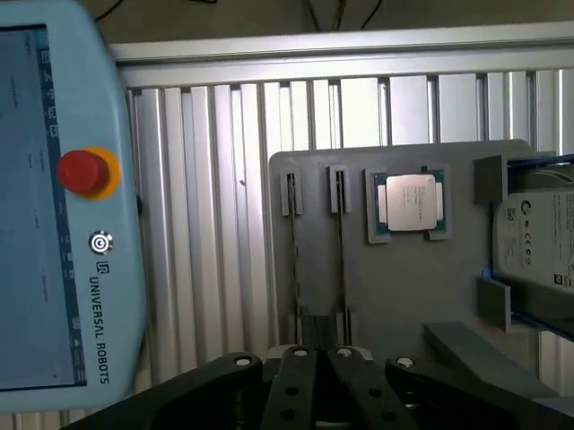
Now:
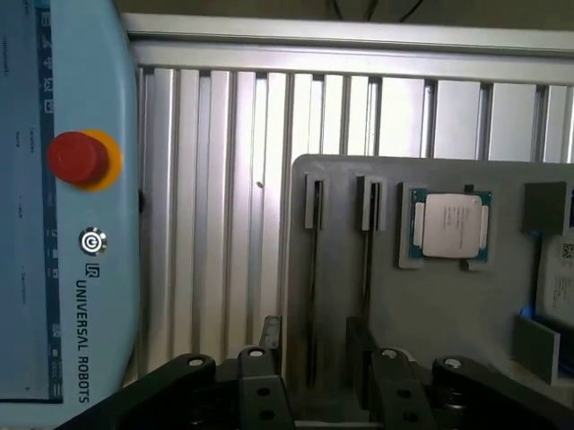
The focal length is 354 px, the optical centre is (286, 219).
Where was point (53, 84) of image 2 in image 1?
[56, 111]
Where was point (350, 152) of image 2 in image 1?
[318, 147]
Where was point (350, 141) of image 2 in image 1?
[317, 137]
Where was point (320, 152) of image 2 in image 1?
[292, 149]
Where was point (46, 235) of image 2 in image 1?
[60, 241]
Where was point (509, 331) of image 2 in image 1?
[473, 292]
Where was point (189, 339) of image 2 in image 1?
[193, 325]
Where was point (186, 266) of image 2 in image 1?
[184, 260]
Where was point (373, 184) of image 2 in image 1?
[337, 172]
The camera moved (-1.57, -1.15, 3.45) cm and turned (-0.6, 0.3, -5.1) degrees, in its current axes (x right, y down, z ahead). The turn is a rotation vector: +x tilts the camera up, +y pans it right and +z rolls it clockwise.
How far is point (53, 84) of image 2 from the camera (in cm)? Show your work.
Same point in image 1: (56, 111)
Lens distortion: small
Without the rotation = (56, 111) rotated by (0.6, -0.3, 5.1) degrees = (63, 86)
Parallax in x = 63 - 53 = 10 px
Pixels from centre = 63 - 286 = -223 px
Depth = (focal length × move right - pixels from centre × move ahead) / parallax = (354 × (-1.57) - (-223) × 3.45) / 10 = (-555.78 - (-769.35)) / 10 = 213.57 / 10 = 21.4 cm
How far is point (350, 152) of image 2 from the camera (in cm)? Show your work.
Same point in image 1: (318, 147)
Lens distortion: small
Without the rotation = (318, 147) rotated by (0.6, -0.3, 5.1) degrees = (323, 146)
Parallax in x = 323 - 350 = -27 px
Pixels from centre = 323 - 286 = 37 px
Depth = (focal length × move right - pixels from centre × move ahead) / parallax = (354 × (-1.57) - 37 × 3.45) / (-27) = (-555.78 - 127.65) / (-27) = -683.43 / (-27) = 25.3 cm
